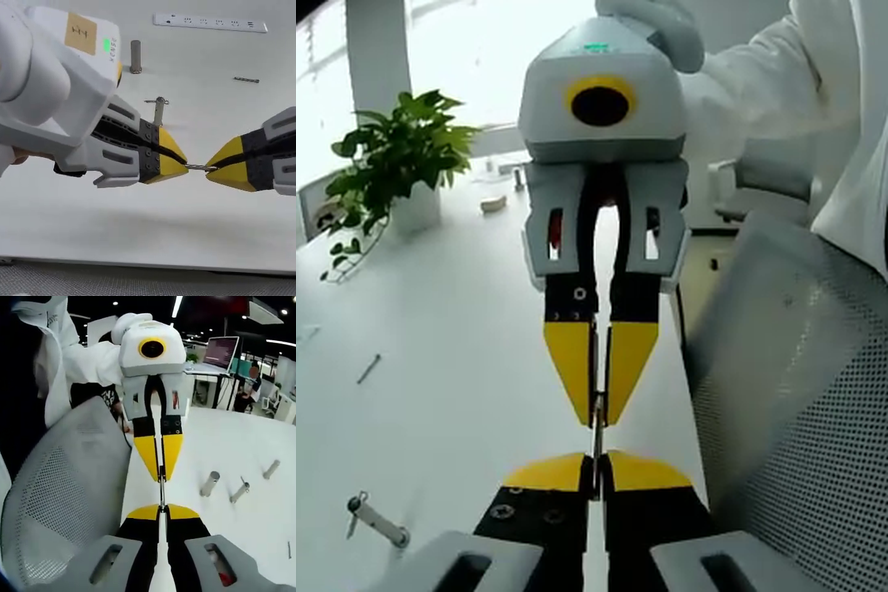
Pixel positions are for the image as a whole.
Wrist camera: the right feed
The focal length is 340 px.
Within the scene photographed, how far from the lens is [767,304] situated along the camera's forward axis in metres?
0.26

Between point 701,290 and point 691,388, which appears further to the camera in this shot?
point 701,290

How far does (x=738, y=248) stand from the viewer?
0.30 metres

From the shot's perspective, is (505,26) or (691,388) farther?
(505,26)

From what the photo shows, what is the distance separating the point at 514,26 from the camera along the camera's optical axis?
1795 mm

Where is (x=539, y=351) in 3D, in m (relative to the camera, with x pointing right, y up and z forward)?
(-0.057, -0.061, 0.367)

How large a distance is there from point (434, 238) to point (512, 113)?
1.86 m

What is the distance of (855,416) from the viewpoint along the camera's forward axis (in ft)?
0.52

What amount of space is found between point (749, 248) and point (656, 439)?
0.18 metres

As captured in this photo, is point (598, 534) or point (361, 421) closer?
point (598, 534)

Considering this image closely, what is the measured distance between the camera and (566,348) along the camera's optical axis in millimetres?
147

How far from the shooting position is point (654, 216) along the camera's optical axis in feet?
0.53

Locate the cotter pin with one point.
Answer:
[597, 440]

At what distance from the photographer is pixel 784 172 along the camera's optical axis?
65.50 inches

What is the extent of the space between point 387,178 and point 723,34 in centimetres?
224.4

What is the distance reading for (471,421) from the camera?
0.29 meters

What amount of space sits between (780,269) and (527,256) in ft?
0.67

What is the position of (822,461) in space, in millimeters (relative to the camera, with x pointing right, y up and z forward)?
(153, -108, 168)

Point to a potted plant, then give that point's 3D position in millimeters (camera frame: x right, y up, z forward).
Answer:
(394, 170), at (-450, 288, 648)
